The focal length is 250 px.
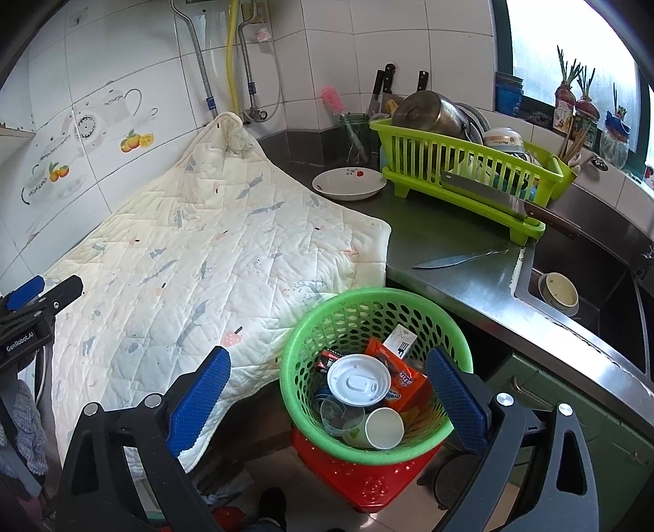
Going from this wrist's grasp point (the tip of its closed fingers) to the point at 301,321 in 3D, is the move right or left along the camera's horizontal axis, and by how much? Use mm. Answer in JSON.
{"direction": "left", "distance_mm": 39}

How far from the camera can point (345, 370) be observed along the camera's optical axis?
0.376 metres

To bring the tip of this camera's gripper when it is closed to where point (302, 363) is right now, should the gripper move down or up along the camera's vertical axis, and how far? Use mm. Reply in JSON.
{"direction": "down", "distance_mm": 92}

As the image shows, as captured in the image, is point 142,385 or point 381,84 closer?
point 142,385

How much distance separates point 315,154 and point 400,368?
2.270 feet

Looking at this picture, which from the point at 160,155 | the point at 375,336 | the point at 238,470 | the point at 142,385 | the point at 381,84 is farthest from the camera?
the point at 238,470

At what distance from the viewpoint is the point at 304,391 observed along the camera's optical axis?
1.171 ft

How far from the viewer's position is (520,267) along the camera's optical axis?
36.6 cm

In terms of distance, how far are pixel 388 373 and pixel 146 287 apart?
485mm

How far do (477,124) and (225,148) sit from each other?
0.631 metres

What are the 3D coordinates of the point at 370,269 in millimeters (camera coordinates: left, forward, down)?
(-73, 410, -15)

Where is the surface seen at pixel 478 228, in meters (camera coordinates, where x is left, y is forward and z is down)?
(-0.321, 0.457, -0.107)

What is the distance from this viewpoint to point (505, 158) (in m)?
0.317

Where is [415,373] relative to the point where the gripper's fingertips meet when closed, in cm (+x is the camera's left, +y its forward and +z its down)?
(-13.0, 20.5, 10.2)

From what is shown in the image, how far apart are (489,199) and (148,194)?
801 mm

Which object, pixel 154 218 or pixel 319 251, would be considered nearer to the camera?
pixel 319 251

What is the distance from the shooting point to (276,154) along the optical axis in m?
0.793

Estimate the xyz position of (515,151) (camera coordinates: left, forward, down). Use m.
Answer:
(-0.423, 0.391, -0.284)

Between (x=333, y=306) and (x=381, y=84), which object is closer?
(x=333, y=306)

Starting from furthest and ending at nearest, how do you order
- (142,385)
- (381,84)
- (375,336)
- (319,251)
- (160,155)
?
(381,84), (160,155), (375,336), (319,251), (142,385)

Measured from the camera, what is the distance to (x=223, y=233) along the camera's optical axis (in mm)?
517

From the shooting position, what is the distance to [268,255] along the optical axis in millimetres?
441

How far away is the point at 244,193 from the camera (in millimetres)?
601

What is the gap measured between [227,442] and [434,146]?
110.8cm

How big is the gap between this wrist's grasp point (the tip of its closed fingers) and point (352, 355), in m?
0.279

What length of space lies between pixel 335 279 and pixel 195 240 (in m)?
0.341

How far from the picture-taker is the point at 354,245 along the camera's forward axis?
1.412ft
